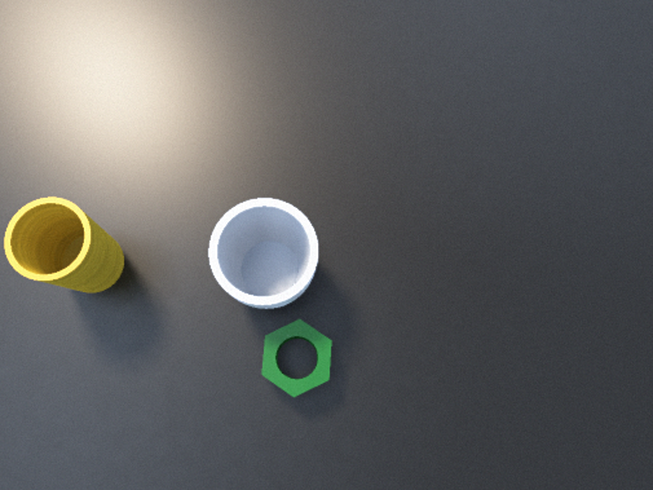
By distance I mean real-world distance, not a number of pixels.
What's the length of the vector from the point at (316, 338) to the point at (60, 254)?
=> 13.8 centimeters
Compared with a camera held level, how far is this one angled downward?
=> 76 degrees
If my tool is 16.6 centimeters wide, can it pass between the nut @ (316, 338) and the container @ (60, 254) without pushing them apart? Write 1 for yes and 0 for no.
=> 0
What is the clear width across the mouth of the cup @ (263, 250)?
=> 4.2 centimeters
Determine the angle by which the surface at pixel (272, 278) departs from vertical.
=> 90 degrees
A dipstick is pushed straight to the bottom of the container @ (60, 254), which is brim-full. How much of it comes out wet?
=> 4.5 centimeters
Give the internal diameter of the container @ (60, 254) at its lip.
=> 3.2 centimeters
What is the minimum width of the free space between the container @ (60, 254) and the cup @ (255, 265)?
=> 5.1 centimeters
